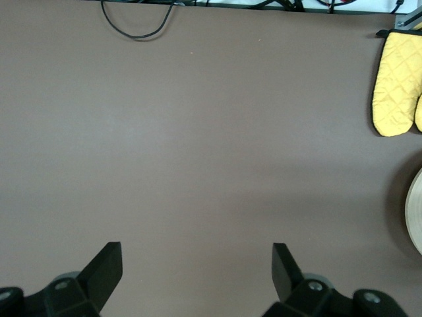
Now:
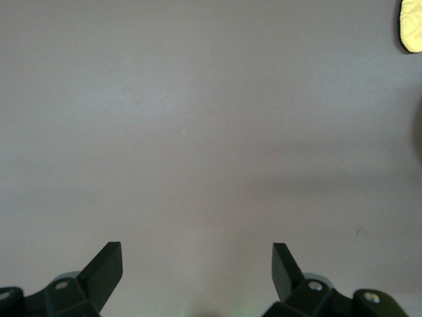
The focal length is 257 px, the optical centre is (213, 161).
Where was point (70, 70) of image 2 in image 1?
[48, 121]
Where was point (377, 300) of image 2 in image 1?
on the gripper
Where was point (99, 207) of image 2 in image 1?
[60, 266]
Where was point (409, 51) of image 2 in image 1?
[381, 135]
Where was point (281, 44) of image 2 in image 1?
[263, 116]
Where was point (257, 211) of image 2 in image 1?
[230, 280]
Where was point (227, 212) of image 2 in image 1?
[199, 279]
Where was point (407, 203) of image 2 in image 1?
[380, 280]
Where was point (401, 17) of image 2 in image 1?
[374, 104]
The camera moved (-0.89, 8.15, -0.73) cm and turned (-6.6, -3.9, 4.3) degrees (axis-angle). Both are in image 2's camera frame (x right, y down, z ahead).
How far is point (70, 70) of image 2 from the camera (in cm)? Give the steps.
Same point in image 1: (48, 121)
Lens distortion: small
Without the rotation = (48, 121) rotated by (6.6, 3.9, -4.3) degrees = (65, 104)
Disparity in y = 104 - 70 = 34 px
Pixels from centre = 104 - 161 = -57 px
Depth = (focal length * move down - pixels from centre * move ahead) / disparity = (257 * 8.15 - (-57) * (-0.73)) / 34 = (2094.55 - 41.61) / 34 = 2052.94 / 34 = 60.4 cm
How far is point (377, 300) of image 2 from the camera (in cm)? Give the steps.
Same point in image 1: it moves with the camera, so can't triangulate
Depth: about 9.3 cm
